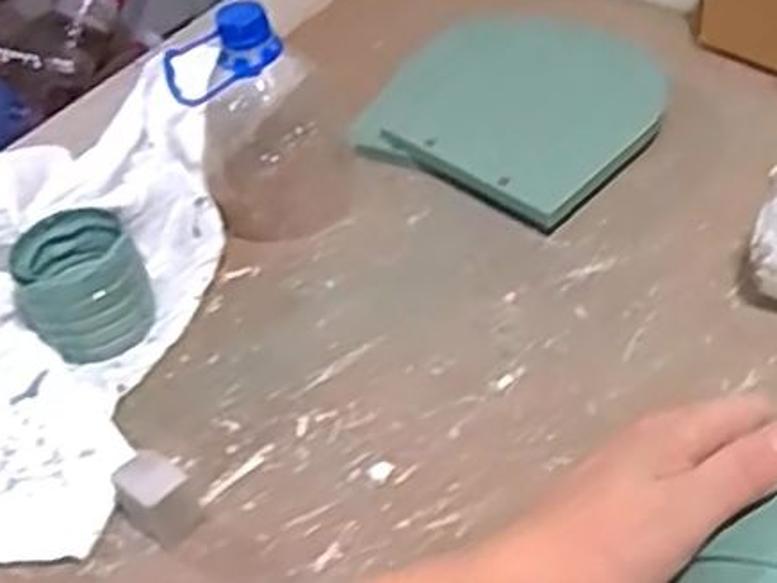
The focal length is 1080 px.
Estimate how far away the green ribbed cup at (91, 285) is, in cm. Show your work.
Opposite edges: (81, 208), (81, 364)
Physical size ≈ 9.0 cm
Apparent size = 364 − 208 = 156 px
Depth = focal length × physical size / apparent size = 1080 × 9.0 / 156 = 62.3 cm
